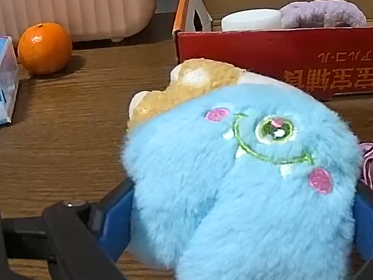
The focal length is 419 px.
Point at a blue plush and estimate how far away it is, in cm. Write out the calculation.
Position in the image: (243, 181)
Edges: (133, 187), (356, 188)
Size in the image = √((356 − 133)² + (188 − 187)²) = 223 px
Physical size ≈ 7.2 cm
Depth = focal length × physical size / size in the image = 419 × 7.2 / 223 = 13.5 cm
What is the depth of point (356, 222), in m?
0.120
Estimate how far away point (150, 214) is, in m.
0.126
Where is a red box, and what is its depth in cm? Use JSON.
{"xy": [329, 64], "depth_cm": 35.2}
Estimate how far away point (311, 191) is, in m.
0.121
